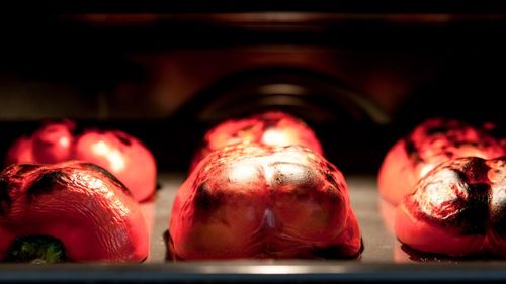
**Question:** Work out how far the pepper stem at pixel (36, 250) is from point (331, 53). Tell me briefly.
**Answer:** Looks like 11.0 inches.

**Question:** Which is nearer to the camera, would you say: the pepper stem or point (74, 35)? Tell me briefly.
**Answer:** The pepper stem, it seems.

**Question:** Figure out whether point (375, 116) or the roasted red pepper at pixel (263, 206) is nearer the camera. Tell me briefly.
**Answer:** The roasted red pepper at pixel (263, 206), by the look of it.

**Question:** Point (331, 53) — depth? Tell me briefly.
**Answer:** It's about 26.8 inches away.

